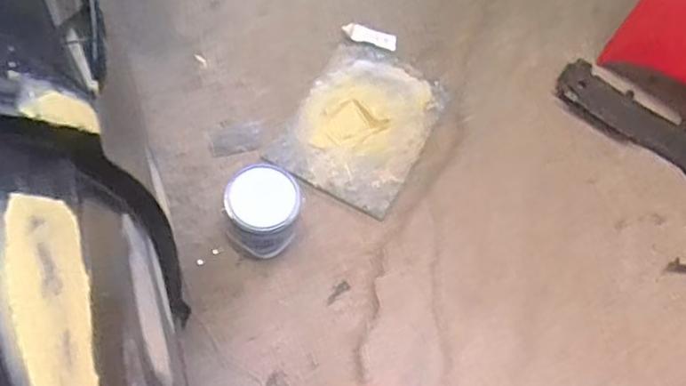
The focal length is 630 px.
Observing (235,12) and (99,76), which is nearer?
(99,76)

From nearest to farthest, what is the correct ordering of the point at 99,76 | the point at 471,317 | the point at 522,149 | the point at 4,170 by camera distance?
the point at 4,170, the point at 99,76, the point at 471,317, the point at 522,149

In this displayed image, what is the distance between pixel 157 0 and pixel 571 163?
1171 millimetres

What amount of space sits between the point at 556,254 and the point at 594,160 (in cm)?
27.4

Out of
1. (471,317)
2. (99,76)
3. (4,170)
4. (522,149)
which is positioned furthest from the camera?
(522,149)

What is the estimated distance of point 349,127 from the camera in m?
1.60

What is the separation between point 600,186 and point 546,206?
0.14 meters

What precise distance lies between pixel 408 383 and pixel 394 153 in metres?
0.56

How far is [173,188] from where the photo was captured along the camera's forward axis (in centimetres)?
147.4

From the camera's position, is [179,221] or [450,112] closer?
[179,221]

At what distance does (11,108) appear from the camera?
1.472ft

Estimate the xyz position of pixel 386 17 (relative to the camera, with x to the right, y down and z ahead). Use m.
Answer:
(0.123, -0.491, 1.776)

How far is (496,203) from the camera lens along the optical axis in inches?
59.91

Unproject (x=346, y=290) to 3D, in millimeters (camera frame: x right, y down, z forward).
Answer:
(7, 217, 1412)

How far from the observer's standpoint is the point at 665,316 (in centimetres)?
140.7

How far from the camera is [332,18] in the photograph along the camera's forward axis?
176.4cm

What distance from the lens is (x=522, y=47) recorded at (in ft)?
5.64

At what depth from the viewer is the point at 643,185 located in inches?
60.43

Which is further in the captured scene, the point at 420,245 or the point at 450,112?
the point at 450,112

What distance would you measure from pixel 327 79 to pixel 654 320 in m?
0.97

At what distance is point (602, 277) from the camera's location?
56.90 inches

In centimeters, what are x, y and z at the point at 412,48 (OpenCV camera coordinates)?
(19.1, -39.5, 173.4)

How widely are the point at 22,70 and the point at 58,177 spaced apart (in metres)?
0.08
